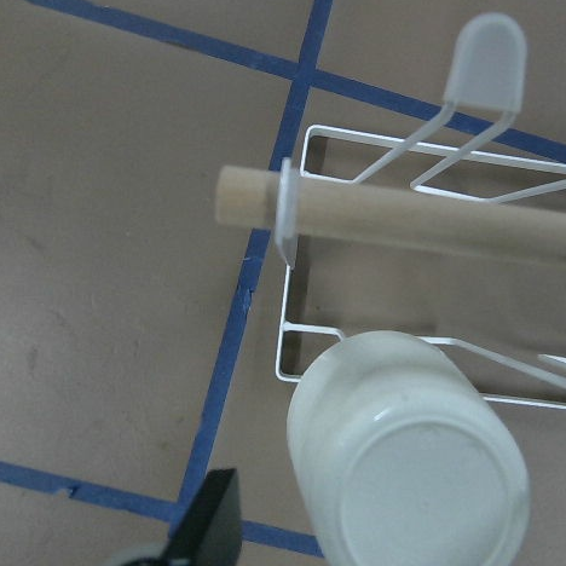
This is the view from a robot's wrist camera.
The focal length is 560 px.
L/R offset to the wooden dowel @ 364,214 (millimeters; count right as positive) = -12
